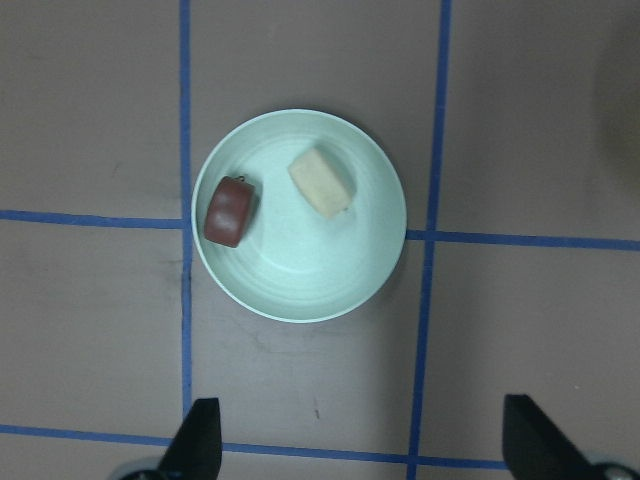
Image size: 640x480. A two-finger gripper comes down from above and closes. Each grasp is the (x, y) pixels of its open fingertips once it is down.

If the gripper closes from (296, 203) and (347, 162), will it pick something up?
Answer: Yes

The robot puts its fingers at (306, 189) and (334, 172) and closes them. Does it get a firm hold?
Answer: No

